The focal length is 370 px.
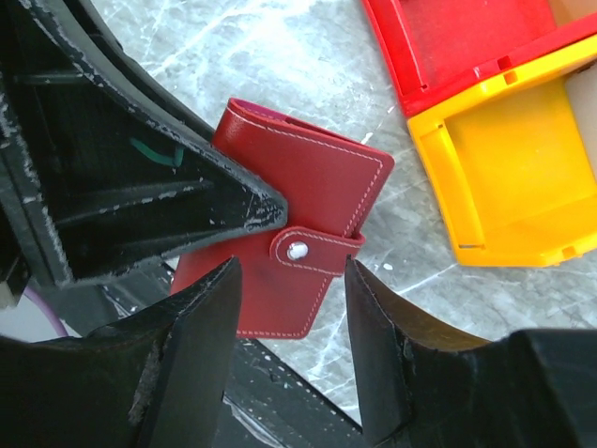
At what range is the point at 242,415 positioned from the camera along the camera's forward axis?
0.362 metres

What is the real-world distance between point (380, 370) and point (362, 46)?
0.949 feet

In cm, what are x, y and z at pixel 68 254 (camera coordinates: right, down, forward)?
(-7.2, 1.0, 11.5)

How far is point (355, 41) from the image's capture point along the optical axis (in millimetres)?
303

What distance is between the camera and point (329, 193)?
0.156 m

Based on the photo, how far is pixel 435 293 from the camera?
318mm

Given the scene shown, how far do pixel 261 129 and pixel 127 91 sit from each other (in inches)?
1.82

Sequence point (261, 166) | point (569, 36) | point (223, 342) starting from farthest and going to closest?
point (569, 36) → point (261, 166) → point (223, 342)

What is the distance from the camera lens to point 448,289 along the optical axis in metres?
0.316

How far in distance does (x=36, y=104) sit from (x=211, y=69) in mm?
250

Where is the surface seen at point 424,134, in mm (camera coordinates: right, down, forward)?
(91, -65, 264)

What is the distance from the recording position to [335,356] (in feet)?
1.120

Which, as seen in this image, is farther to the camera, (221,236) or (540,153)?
(540,153)

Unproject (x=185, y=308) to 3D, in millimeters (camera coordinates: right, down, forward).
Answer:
(-28, 21, 93)

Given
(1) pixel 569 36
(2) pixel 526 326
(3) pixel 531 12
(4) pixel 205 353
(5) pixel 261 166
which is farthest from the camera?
(2) pixel 526 326

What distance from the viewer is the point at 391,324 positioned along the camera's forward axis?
82 millimetres

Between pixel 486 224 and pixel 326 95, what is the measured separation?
17.2cm

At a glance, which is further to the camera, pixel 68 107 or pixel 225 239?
pixel 225 239

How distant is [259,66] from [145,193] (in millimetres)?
235

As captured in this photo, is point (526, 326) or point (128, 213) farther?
point (526, 326)

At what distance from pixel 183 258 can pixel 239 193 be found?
4.6 centimetres

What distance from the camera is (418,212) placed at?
0.312m

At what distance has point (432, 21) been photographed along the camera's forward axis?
28.8 cm
